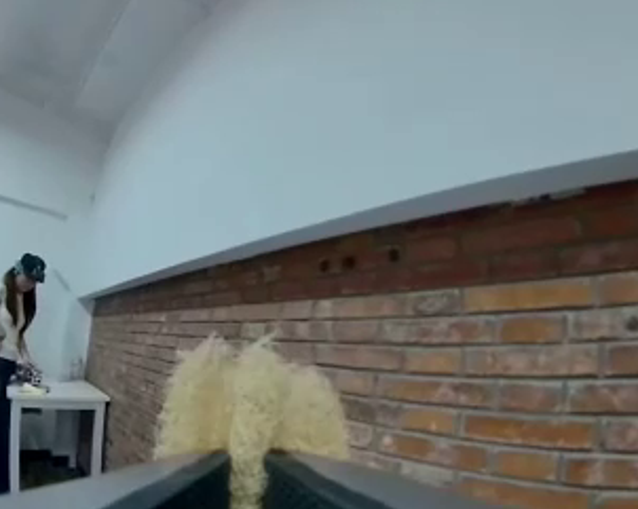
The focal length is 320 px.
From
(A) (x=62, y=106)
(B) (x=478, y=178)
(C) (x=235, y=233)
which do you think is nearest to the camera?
(B) (x=478, y=178)

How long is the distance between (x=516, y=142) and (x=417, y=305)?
13.98 inches

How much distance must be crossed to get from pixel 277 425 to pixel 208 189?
1.065 m

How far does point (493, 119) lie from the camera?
0.523m

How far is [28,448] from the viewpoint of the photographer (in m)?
1.543

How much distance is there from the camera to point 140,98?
2.195 meters

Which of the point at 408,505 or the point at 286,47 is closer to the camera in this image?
the point at 408,505

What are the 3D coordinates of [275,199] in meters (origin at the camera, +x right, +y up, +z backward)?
(-0.108, 0.142, -0.817)

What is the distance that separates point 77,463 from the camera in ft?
5.449

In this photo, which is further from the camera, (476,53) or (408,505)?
(476,53)

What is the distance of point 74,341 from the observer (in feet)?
6.558

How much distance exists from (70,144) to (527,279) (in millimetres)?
3324

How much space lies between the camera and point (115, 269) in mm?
1538

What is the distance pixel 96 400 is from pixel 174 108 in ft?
5.662

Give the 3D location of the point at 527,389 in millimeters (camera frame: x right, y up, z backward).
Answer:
(369, -220, -498)

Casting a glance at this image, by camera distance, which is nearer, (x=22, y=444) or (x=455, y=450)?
(x=455, y=450)

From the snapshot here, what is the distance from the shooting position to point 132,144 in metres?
1.964

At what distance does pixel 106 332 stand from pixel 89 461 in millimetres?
913

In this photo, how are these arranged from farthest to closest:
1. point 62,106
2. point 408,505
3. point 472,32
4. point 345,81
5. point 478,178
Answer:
point 62,106, point 345,81, point 472,32, point 478,178, point 408,505

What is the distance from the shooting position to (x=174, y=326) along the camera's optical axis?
1.244 meters

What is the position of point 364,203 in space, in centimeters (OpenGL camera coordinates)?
(9.1, 10.0, -64.7)

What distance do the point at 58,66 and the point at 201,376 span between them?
10.035 ft

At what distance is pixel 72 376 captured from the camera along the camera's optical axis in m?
1.885
